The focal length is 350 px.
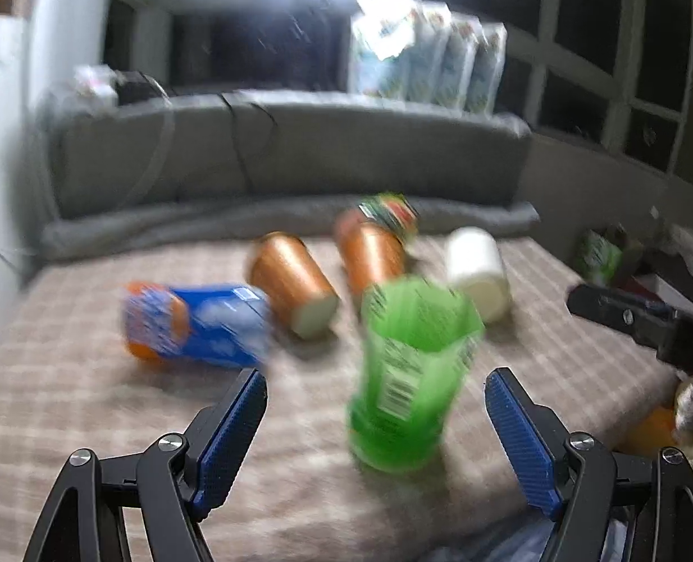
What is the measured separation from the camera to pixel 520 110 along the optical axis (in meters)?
1.27

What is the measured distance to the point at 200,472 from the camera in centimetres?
6.8

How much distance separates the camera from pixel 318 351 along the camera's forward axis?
11.67 inches

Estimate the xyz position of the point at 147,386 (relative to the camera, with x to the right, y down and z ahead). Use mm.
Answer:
(-163, 84, 238)

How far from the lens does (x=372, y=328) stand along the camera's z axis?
0.16 m

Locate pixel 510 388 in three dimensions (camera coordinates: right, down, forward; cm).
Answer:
(5.1, 3.4, 9.6)

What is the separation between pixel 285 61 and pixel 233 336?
1123 mm

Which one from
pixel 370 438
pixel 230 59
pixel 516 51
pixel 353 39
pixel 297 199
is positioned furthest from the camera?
pixel 516 51

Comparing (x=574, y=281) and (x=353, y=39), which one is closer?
(x=574, y=281)

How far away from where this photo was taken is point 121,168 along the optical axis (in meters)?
0.40

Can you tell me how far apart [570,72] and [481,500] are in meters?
1.78

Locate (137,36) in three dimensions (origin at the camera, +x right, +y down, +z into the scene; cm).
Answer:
(-68.9, -76.6, 73.8)

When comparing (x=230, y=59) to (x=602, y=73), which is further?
(x=602, y=73)

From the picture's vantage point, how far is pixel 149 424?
0.21m

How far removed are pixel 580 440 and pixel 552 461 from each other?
0.037 feet

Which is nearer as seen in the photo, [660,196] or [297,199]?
[297,199]

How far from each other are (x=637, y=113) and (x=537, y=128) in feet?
2.50

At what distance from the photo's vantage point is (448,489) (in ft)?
0.61

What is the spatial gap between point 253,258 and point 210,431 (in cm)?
25.4

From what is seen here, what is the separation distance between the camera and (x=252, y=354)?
0.825ft

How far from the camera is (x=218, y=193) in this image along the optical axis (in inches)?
18.15

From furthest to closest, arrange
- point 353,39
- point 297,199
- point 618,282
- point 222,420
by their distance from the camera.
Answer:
point 618,282
point 353,39
point 297,199
point 222,420

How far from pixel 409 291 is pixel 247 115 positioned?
1.194ft
